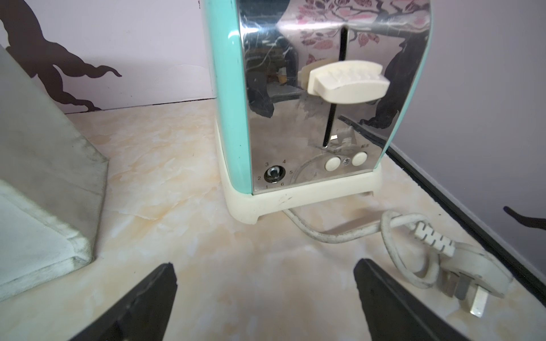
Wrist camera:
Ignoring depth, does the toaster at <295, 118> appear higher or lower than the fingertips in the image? In the image, the toaster at <295, 118> appears higher than the fingertips.
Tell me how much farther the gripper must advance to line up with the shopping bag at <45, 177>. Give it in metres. The along-axis distance from the fingertips to the shopping bag at <45, 177> works out to 0.079 metres.
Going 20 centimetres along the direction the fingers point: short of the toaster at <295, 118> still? no
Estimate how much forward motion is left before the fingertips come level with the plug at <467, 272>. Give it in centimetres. The approach-axis offset between the TCP and the plug at <467, 272> is 3.8 centimetres.
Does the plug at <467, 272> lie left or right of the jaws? Aligning the TCP with the plug at <467, 272> requires a shift to the right.
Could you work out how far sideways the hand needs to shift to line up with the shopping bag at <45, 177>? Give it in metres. For the fingers to line up with the shopping bag at <45, 177>, the hand should shift 0.193 metres left.
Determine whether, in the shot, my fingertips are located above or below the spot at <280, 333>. In the shot, the fingertips are above the spot at <280, 333>.
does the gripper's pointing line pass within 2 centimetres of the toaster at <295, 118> no
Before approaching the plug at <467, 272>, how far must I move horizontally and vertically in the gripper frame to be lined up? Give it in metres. The alignment correction needed for the plug at <467, 272> in the end effector's frame is 0.157 metres right and 0.051 metres down.
